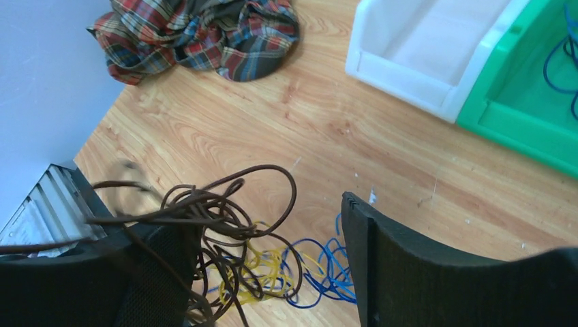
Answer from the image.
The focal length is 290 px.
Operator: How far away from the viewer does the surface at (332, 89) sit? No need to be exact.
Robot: 0.34 m
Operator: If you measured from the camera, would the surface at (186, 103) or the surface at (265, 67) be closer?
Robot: the surface at (265, 67)
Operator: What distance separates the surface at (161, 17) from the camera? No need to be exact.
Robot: 0.41 m
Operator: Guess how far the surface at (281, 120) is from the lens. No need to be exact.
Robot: 0.36 m
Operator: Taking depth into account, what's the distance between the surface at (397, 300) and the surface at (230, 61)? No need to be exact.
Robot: 0.39 m
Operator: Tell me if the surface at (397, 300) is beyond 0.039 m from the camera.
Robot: yes
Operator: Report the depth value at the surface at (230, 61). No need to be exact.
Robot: 0.40 m
